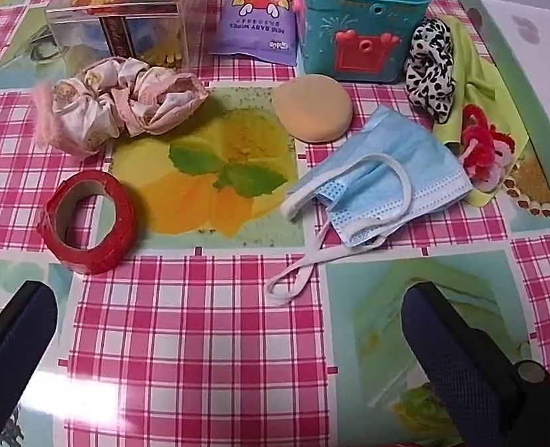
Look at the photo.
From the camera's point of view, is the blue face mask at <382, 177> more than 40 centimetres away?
No.

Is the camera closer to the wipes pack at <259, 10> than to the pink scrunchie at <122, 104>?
No.

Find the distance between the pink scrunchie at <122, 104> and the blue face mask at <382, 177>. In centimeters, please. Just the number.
15.2

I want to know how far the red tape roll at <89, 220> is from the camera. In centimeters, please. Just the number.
21.2

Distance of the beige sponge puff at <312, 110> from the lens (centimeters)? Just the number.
23.9

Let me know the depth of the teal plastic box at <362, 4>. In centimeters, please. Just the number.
20.0

